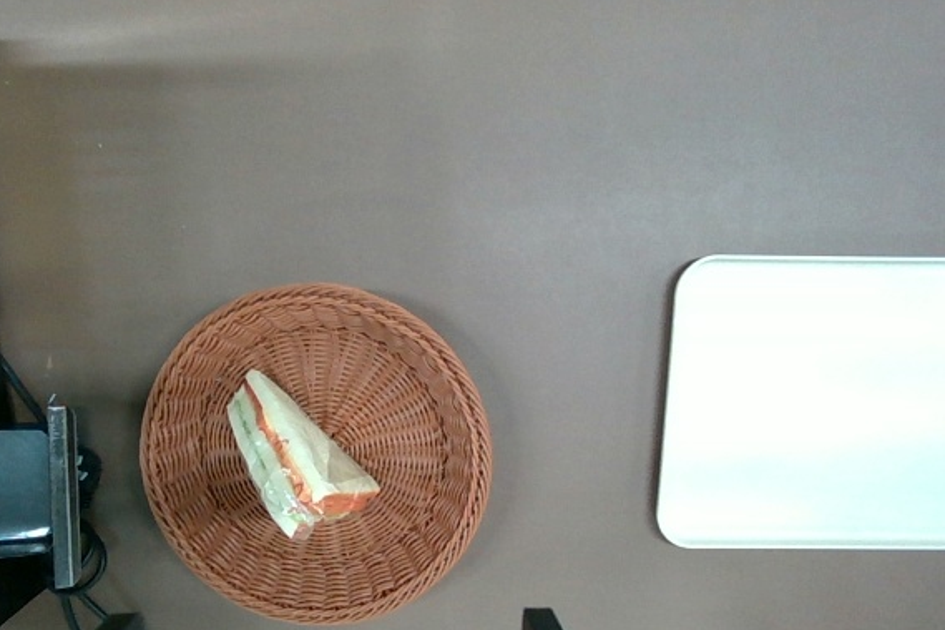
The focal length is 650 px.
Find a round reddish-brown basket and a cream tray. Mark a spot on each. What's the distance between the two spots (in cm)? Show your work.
Round reddish-brown basket: pixel (414, 544), depth ≈ 58.3 cm
Cream tray: pixel (812, 403), depth ≈ 57.5 cm
Gap in the image plane ≈ 38.0 cm
Depth gap = 58.3 - 57.5 = 0.8 cm
Total distance = sqrt(gap in the image plane^2 + depth gap^2) = sqrt(38.0^2 + 0.8^2) = 38.0 cm
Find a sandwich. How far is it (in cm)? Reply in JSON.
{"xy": [294, 461], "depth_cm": 48.9}
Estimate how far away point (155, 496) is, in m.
0.545
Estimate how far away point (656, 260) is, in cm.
55.5
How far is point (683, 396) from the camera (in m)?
0.575
